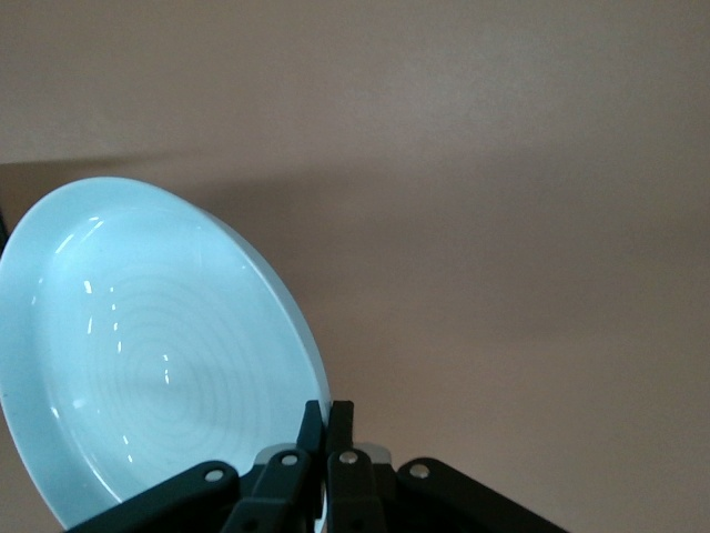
Input: So how far away from us is the surface at <396, 450> in this picture?
A) 15.6 centimeters
B) 28.3 centimeters
C) 51.3 centimeters
D) 8.6 centimeters
Output: C)
Input: what depth is the surface at <529, 262> at
A) 28.2 centimeters
B) 44.1 centimeters
Output: B)
Input: Tell me the distance from the camera to the surface at <30, 424>.
A) 19.9 centimeters
B) 5.5 centimeters
C) 37.7 centimeters
D) 10.5 centimeters
Output: A)
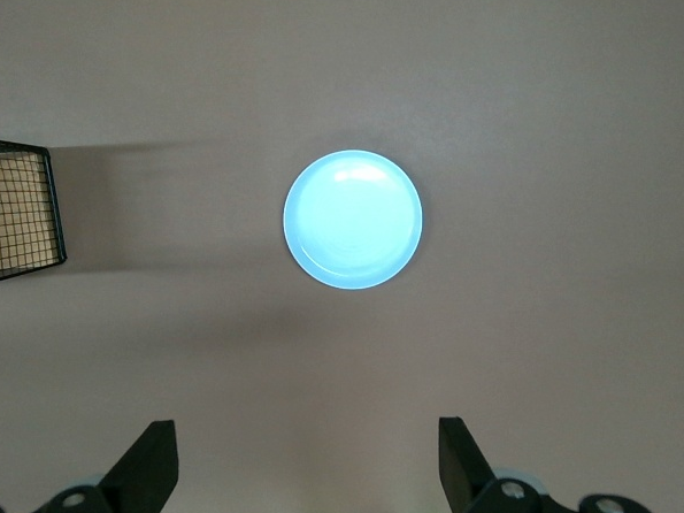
Input: So how far away from us is the surface at <339, 453> in this picture?
A) 66.2 centimeters
B) 38.1 centimeters
Output: A)
Input: what depth is the surface at <15, 508> at
A) 68.4 centimeters
B) 34.2 centimeters
Output: A)
Input: Tell me the distance from the camera to the surface at <367, 327>.
A) 124.6 centimeters
B) 63.0 centimeters
Output: B)
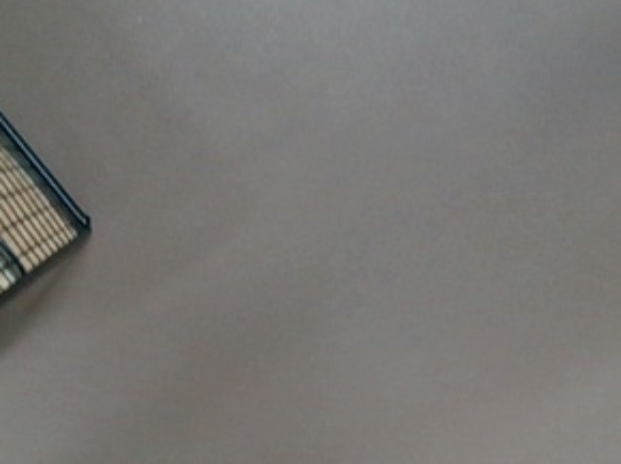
Input: So how far away from us is the surface at <416, 428> in this picture?
A) 52.3 centimeters
B) 24.3 centimeters
Output: A)
Input: what depth is the surface at <50, 360> at
A) 49.8 centimeters
B) 101.4 centimeters
C) 24.5 centimeters
D) 12.0 centimeters
Output: A)
Input: Tell me the distance from the camera to the surface at <485, 300>.
A) 31.3 centimeters
B) 51.4 centimeters
Output: B)
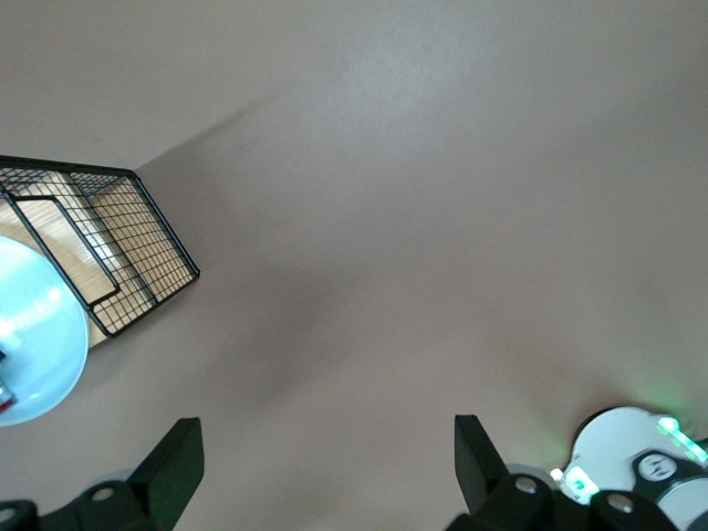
Input: So how far away from us is the surface at <451, 249> in this picture?
A) 7.7 centimeters
B) 15.1 centimeters
C) 29.7 centimeters
D) 58.4 centimeters
Output: D)
Input: what depth is the surface at <415, 293> at
A) 36.2 centimeters
B) 22.1 centimeters
C) 97.3 centimeters
D) 59.3 centimeters
Output: D)
Input: Tell me the distance from the camera to the surface at <159, 82>.
A) 24.9 centimeters
B) 11.9 centimeters
C) 51.9 centimeters
Output: C)
